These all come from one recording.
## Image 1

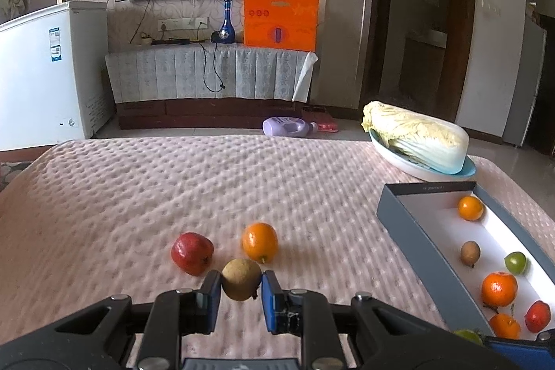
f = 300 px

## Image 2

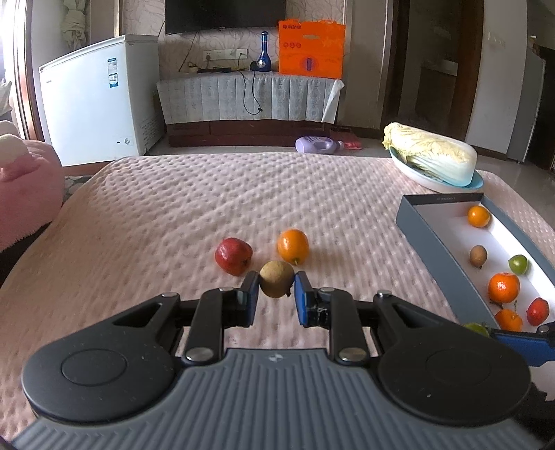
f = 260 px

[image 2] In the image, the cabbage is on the right.
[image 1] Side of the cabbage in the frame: right.
